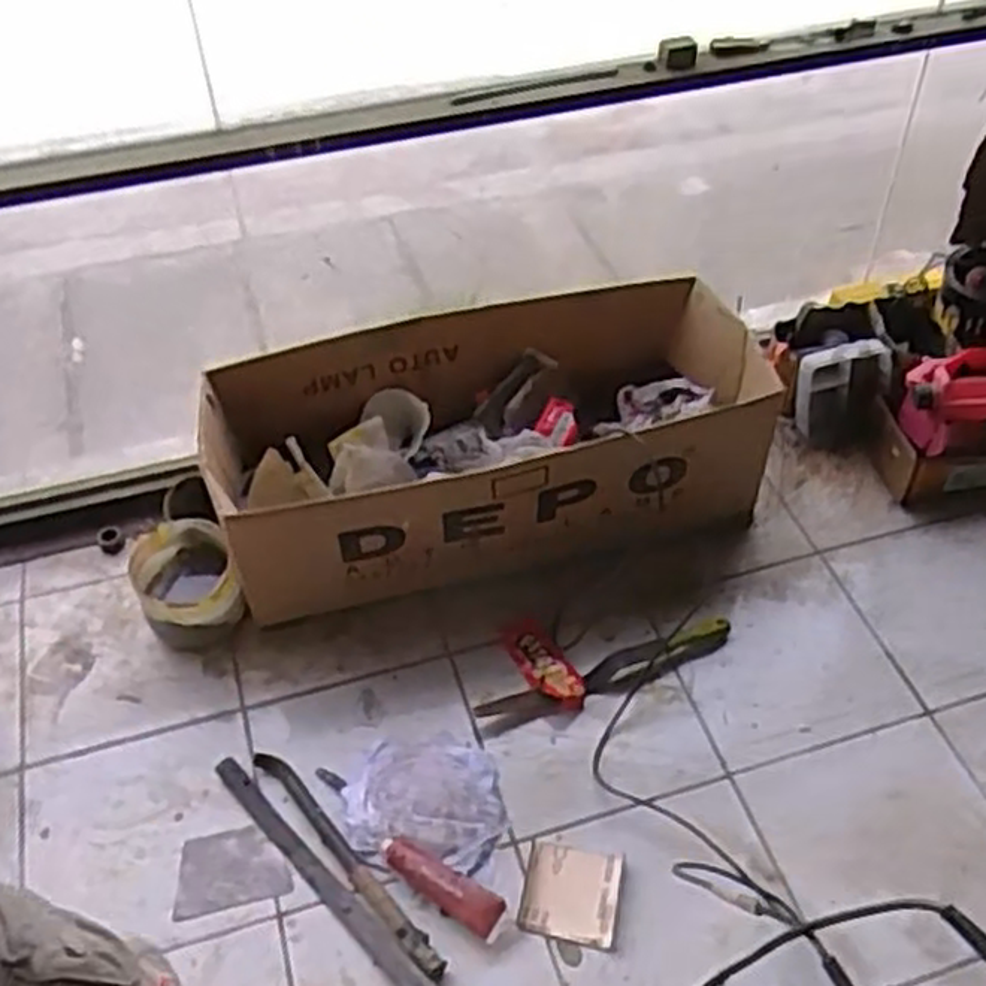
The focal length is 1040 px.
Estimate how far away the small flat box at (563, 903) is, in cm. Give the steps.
Edges: (523, 885), (619, 903)
Actual size: about 12.2 cm
Size in the image = sqrt((619 - 523)^2 + (903 - 885)^2) = 98 px
Depth = focal length * actual size / size in the image = 1040 * 12.2 / 98 = 129.5 cm
